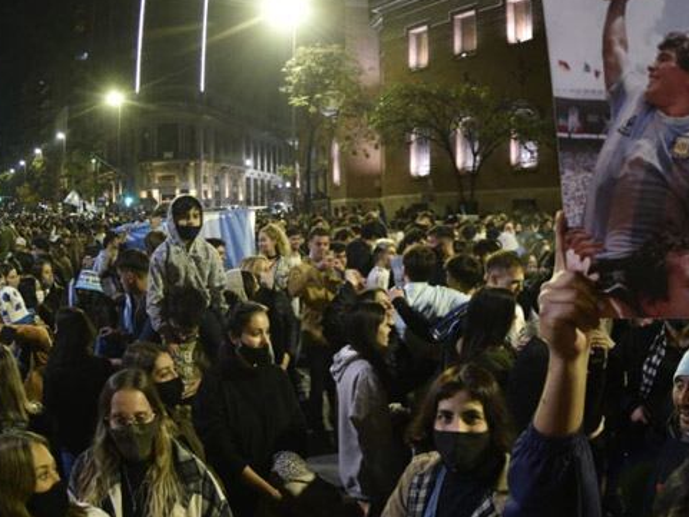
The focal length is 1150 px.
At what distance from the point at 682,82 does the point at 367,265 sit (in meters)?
10.8

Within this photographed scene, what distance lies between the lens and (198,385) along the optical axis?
739 centimetres

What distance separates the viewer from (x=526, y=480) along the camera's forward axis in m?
2.61

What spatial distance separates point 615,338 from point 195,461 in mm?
2738

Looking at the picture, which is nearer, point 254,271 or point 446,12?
point 254,271

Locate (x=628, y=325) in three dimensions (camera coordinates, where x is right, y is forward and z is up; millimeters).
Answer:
(1673, 6653, -398)

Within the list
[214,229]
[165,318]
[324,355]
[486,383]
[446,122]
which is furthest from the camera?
[446,122]

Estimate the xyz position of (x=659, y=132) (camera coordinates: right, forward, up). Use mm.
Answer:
(728, 2595, 292)

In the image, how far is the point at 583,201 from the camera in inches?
107

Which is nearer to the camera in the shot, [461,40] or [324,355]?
[324,355]

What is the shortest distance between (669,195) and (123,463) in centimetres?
334

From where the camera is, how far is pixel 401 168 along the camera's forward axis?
5893 cm

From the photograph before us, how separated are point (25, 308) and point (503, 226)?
9520mm

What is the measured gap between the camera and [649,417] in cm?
545

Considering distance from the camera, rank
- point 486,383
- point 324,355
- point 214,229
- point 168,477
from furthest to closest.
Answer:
point 214,229, point 324,355, point 168,477, point 486,383

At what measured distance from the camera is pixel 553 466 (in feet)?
8.55

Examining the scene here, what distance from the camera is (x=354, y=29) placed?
2498 inches

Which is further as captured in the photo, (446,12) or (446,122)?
(446,12)

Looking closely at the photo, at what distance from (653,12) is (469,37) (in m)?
51.1

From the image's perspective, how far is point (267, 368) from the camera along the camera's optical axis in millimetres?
6511

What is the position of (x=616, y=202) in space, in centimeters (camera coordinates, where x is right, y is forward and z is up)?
(64, 266, 13)

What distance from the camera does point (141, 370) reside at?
17.9 ft

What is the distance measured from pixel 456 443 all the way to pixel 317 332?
5.78 meters
